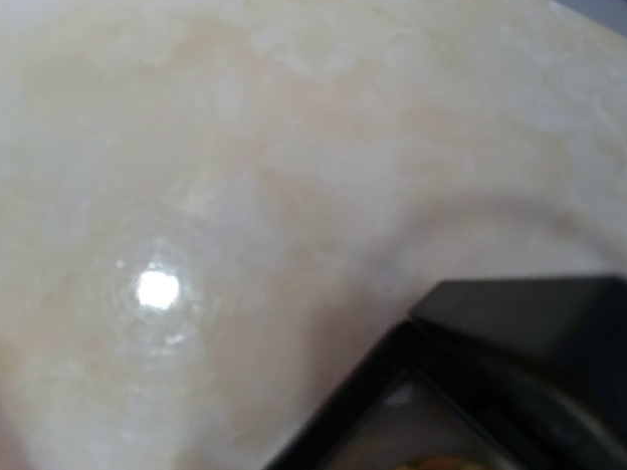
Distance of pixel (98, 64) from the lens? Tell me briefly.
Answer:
11.5 cm, roughly.
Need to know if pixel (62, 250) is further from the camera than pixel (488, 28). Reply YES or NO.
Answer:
NO
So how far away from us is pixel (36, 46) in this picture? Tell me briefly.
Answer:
Roughly 11.4 cm.
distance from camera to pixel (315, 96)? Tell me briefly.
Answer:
It's about 11.7 cm away.
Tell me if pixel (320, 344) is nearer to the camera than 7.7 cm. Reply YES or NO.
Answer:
NO
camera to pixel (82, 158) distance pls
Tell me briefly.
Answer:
I'd estimate 11.0 cm.
